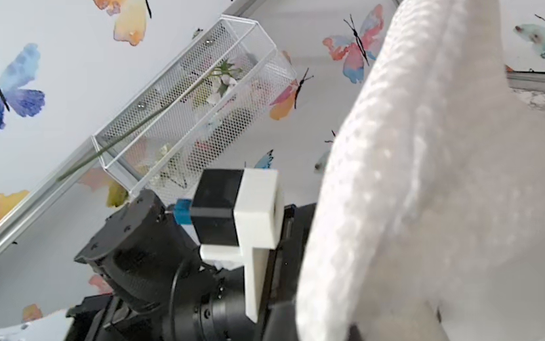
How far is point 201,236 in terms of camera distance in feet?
0.852

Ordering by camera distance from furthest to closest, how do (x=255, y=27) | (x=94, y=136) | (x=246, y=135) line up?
(x=246, y=135), (x=94, y=136), (x=255, y=27)

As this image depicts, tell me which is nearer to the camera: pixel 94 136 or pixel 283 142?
pixel 94 136

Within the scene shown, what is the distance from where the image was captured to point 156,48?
0.718 metres

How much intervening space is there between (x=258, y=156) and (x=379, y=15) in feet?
1.146

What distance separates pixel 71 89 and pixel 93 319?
17.26 inches

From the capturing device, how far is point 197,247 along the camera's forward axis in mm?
322

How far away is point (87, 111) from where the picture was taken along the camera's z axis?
27.83 inches

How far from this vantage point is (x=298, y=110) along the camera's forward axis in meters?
0.831

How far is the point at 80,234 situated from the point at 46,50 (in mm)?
274

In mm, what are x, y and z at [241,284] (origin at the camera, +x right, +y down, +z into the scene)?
(-19, 65, 303)

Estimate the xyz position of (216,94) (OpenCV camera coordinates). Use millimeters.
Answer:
(-84, -113, 681)

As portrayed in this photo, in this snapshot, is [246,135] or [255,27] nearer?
[255,27]

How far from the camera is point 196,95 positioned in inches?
26.82

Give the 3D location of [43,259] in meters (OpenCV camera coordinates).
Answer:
(-0.348, 0.119, 0.736)

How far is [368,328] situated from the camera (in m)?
0.078

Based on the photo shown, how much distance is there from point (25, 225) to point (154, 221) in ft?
1.542

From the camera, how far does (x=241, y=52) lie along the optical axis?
680 millimetres

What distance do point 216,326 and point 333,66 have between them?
0.611 m

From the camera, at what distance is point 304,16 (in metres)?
0.782

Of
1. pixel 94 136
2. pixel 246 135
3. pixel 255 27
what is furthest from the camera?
pixel 246 135

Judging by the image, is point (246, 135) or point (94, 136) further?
point (246, 135)
